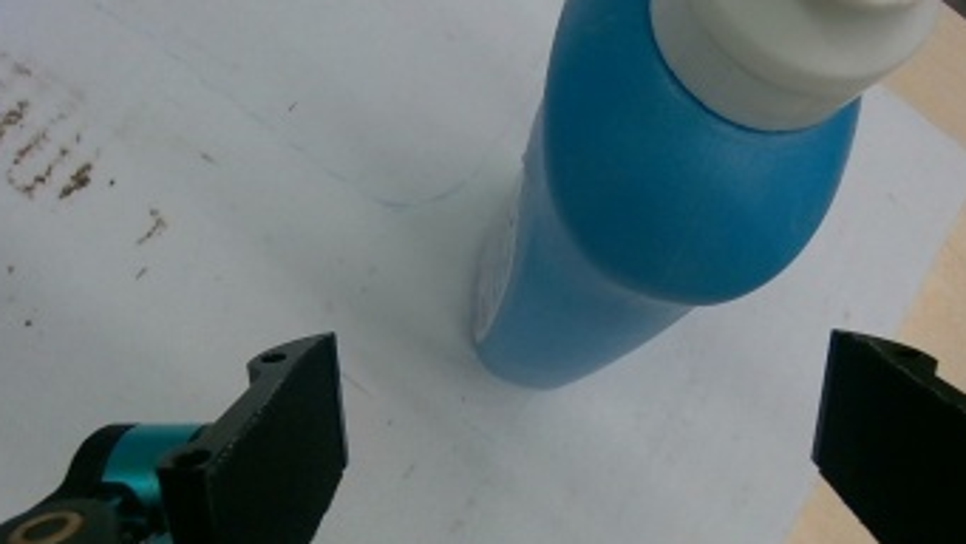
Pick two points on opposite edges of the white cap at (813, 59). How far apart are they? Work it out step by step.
Physical size ≈ 2.9 cm
Opposite edges: (667, 59), (907, 59)
Size in the image = 907 - 667 = 240 px
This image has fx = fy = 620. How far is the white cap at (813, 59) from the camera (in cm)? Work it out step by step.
Depth = focal length * physical size / size in the image = 620 * 2.9 / 240 = 7.5 cm
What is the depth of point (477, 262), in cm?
25.5
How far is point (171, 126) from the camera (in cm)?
24.3
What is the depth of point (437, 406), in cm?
24.2
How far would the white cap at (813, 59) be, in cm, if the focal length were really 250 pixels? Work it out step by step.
Depth = focal length * physical size / size in the image = 250 * 2.9 / 240 = 3.0 cm
